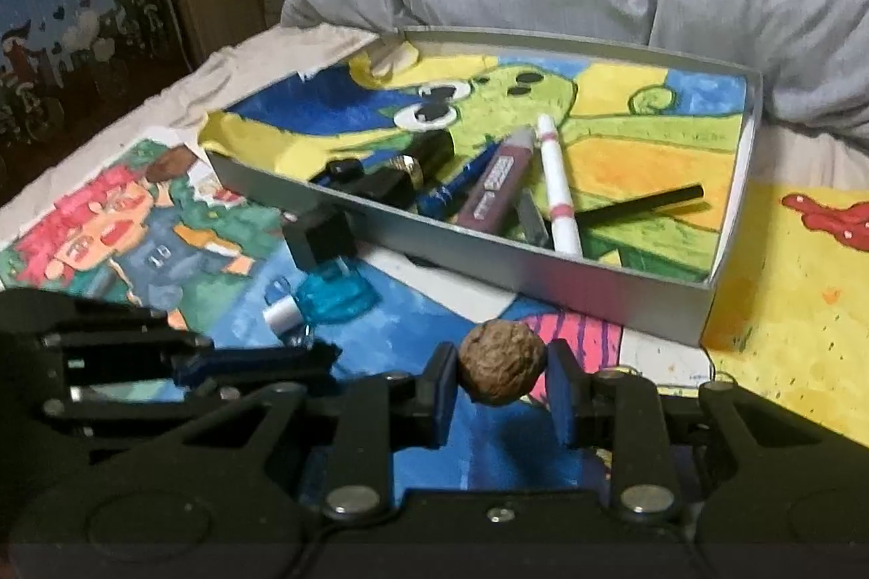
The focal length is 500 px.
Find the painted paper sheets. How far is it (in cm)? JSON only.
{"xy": [835, 292], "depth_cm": 20.0}
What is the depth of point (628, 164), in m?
0.30
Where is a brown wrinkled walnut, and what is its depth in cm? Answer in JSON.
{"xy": [500, 370], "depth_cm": 12.9}
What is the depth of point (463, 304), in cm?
22.9
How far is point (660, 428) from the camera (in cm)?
7.5
